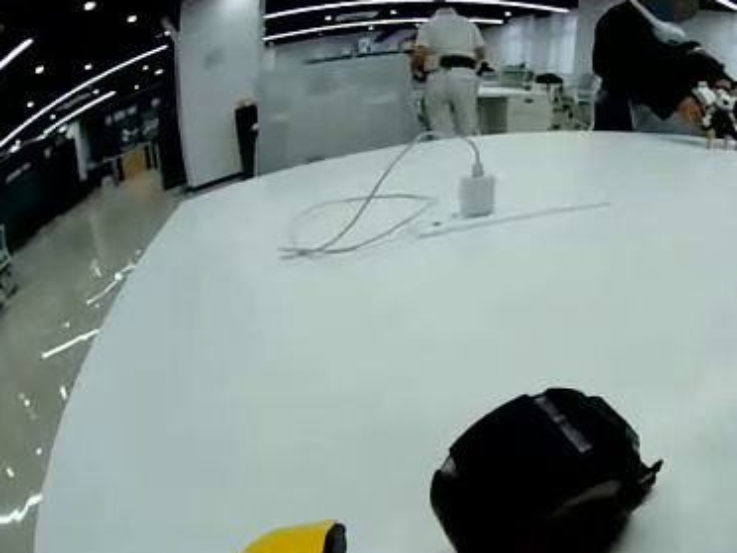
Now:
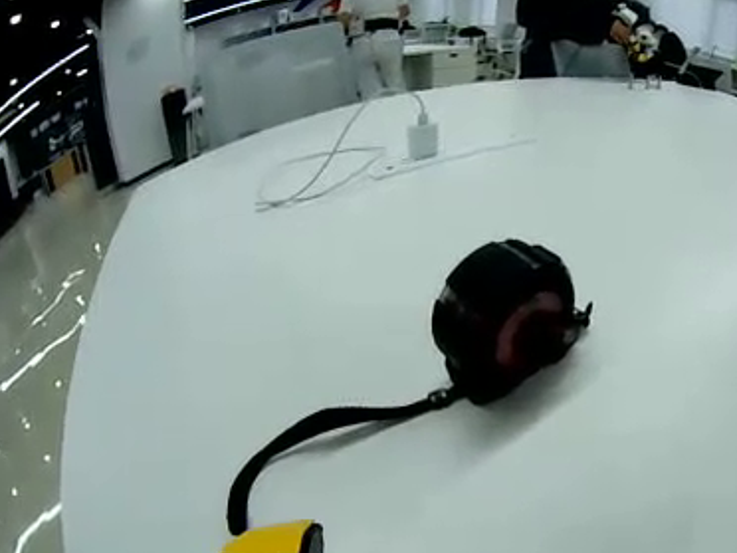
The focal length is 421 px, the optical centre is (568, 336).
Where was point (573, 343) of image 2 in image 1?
[632, 513]
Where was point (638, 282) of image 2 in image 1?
[721, 413]
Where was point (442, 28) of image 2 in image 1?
[520, 73]
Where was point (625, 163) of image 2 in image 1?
[706, 239]
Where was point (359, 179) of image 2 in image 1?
[401, 234]
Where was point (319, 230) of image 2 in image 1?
[342, 296]
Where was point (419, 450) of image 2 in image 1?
out of view
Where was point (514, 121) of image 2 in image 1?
[584, 179]
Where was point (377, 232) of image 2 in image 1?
[406, 309]
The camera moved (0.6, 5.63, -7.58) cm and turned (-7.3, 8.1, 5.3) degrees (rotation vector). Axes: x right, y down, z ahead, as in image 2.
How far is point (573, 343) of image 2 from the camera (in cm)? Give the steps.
Same point in image 1: (632, 513)
Lens distortion: too large to triangulate
Estimated depth ≈ 28.7 cm
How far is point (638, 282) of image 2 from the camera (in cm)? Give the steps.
Same point in image 1: (721, 413)
Lens distortion: too large to triangulate
Estimated depth ≈ 36.3 cm
